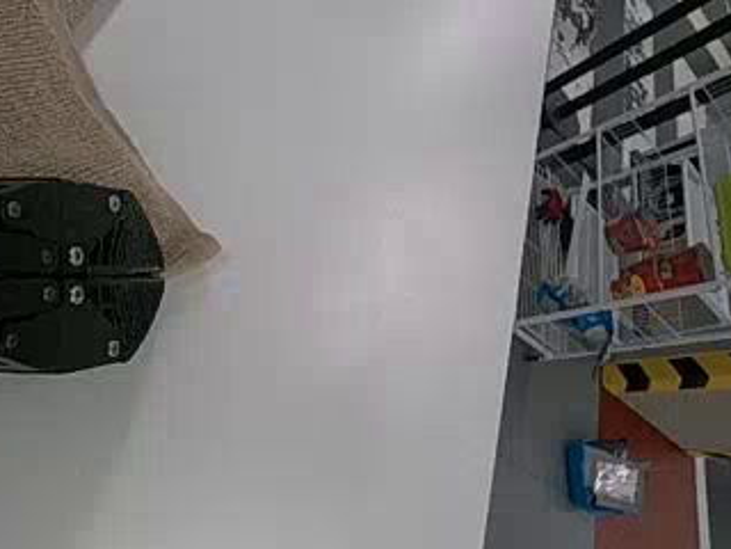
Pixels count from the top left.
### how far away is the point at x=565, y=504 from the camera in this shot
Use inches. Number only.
67.4

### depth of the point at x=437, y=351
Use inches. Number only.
12.1

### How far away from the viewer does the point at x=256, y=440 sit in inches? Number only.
8.6

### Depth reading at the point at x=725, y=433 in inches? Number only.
83.4

